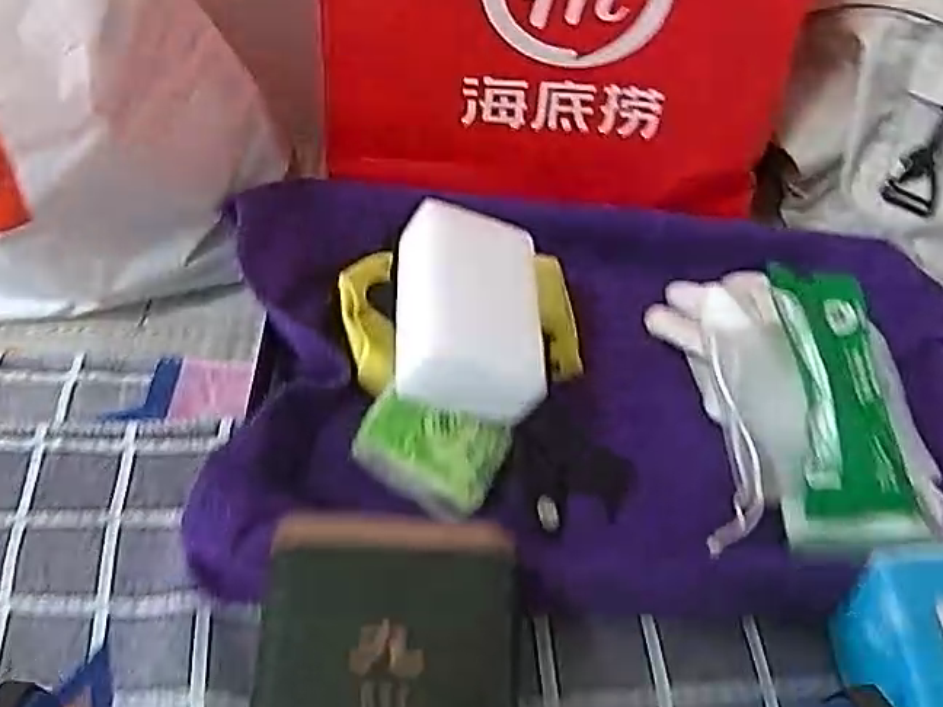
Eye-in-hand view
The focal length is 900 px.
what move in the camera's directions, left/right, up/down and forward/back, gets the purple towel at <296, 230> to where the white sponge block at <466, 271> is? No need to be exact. Right by 78 mm, down by 34 mm, back by 72 mm.
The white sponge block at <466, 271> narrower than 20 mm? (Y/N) N.
